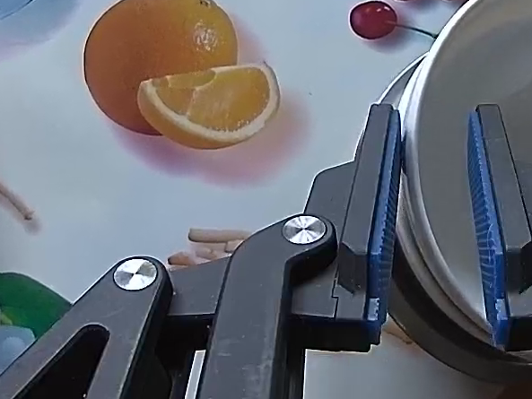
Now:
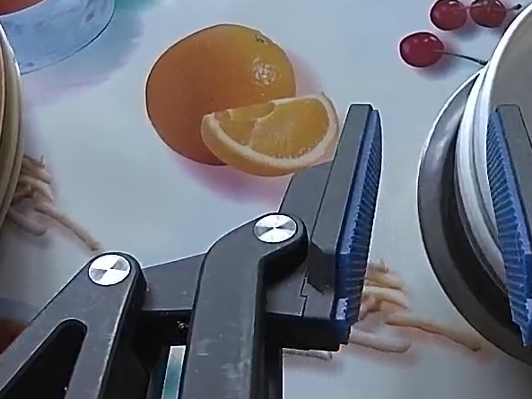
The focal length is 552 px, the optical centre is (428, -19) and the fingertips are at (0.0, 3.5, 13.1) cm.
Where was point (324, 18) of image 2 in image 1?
out of view
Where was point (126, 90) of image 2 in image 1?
[66, 51]
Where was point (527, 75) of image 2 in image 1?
[480, 61]
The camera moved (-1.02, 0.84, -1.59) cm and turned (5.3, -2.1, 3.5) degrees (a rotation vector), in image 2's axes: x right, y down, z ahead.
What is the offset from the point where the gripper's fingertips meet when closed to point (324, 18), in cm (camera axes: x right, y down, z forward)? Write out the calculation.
Match in image 1: out of view, so can't triangulate
Depth ≈ 25.0 cm
Right of the camera = (x − centre x) × depth / focal length = (324 − 428) × 25.0 / 552 = -4.7 cm
Down from the camera = (y − centre y) × depth / focal length = (18 − (-19)) × 25.0 / 552 = 1.7 cm
From the fingertips = (right, down, depth) − fingertips = (-4.7, 1.7, 25.0) − (0.0, 3.5, 13.1) = (-4.7, -1.8, 11.9) cm
Is that point where the fingertips would close? no
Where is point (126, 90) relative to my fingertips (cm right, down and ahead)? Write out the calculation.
Match in image 1: (66, 51)
Lens distortion: significant, but it mostly cancels in the depth
With the camera's turn undone = (66, 51) rotated by (-5.3, 2.1, -3.5) degrees = (95, 123)
Parallax in y = 123 − 90 = 33 px
Pixels from centre = 123 − (-19) = 142 px
Depth = (focal length × move down − pixels from centre × move ahead) / parallax = (552 × 0.84 − 142 × (-1.59)) / 33 = (463.68 − (-225.78)) / 33 = 689.46 / 33 = 20.9 cm
Right of the camera ≈ -13.0 cm
Down from the camera ≈ 4.7 cm
From the fingertips = (right, down, depth) − fingertips = (-13.0, 4.7, 20.9) − (0.0, 3.5, 13.1) = (-13.0, 1.2, 7.8) cm
Is that point where the fingertips would close? no
